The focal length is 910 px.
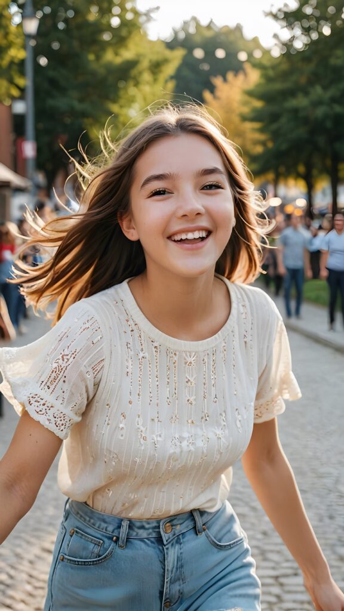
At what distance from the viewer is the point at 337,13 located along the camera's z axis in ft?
108

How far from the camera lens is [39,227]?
273cm

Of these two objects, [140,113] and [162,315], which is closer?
[162,315]

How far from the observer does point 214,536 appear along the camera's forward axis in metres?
2.21

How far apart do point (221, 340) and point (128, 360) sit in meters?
0.27

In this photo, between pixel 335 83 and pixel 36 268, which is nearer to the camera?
pixel 36 268

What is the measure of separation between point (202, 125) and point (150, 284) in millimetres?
417

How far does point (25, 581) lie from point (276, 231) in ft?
67.5

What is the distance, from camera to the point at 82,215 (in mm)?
2451

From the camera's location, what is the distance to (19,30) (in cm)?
1641

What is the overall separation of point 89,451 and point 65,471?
17cm

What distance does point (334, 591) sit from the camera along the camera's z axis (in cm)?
238

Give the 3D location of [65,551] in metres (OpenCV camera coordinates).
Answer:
(-0.25, 0.58, 2.16)

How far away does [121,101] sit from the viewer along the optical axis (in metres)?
36.7

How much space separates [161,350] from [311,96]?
111ft

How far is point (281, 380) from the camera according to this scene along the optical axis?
2.56 meters

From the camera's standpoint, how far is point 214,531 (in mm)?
2213

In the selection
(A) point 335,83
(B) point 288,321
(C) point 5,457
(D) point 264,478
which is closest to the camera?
(C) point 5,457

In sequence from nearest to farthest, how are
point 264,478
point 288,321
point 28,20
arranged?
1. point 264,478
2. point 288,321
3. point 28,20

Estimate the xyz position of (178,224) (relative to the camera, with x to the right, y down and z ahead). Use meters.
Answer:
(0.01, -0.19, 2.14)

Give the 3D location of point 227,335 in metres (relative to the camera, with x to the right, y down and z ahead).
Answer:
(0.14, 0.08, 2.32)

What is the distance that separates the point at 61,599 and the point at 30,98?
1012 inches

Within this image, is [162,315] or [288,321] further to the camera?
[288,321]
